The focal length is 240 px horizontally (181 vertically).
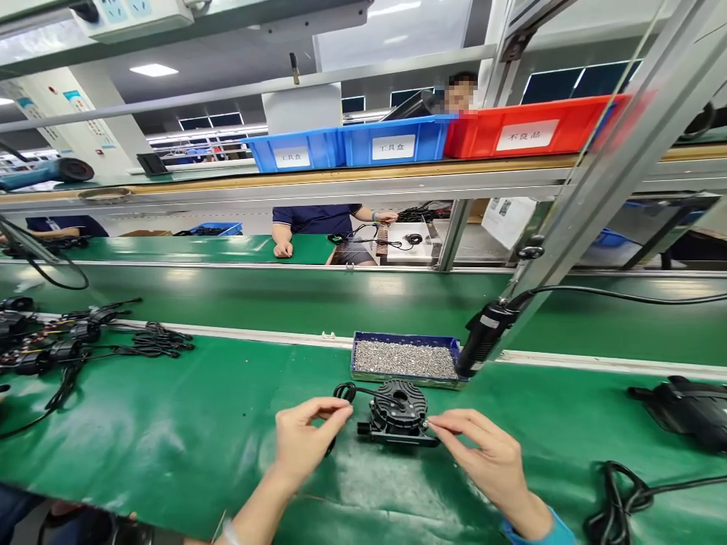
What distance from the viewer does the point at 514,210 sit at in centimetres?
92.9

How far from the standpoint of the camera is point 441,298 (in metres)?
0.885

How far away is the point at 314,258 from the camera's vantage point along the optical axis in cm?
107.2

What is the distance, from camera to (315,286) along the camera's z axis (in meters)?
0.906

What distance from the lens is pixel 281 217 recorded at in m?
1.268

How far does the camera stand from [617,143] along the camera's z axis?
268 millimetres

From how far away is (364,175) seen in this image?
0.324 m

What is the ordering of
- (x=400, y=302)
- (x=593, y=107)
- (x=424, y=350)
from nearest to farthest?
(x=593, y=107) → (x=424, y=350) → (x=400, y=302)

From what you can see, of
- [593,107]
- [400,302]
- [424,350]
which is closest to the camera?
[593,107]

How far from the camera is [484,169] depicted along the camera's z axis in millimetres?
321

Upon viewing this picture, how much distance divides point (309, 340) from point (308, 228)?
100.0 centimetres

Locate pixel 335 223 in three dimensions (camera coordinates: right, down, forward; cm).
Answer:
(-17.5, -38.4, 138.8)

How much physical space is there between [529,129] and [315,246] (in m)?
1.027

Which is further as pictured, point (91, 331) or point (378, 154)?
point (91, 331)

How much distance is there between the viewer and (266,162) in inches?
12.78

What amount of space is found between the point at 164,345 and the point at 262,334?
27.4 cm

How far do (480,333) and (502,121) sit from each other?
345mm

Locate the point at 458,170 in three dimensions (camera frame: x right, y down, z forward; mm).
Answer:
(117, -172, 322)

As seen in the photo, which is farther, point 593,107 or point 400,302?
point 400,302

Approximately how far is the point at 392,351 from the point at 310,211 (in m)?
1.098

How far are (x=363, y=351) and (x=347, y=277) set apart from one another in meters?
0.421

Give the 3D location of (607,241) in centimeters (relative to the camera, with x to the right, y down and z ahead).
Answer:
(100.1, -17.3, 115.7)

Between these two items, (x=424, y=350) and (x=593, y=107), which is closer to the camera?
(x=593, y=107)
